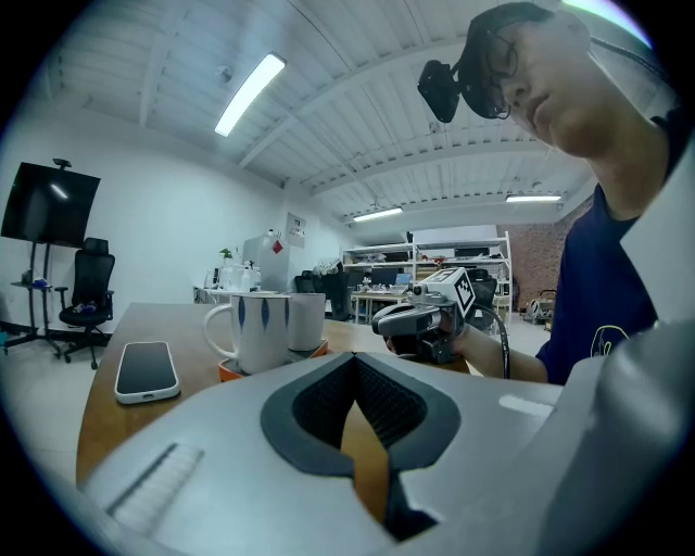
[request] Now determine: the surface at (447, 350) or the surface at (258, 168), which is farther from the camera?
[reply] Probably the surface at (258, 168).
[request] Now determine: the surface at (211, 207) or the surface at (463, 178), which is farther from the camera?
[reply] Probably the surface at (463, 178).
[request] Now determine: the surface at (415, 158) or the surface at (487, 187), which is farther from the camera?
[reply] Probably the surface at (487, 187).
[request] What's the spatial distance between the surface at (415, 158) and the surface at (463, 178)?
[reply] Approximately 1.2 m.
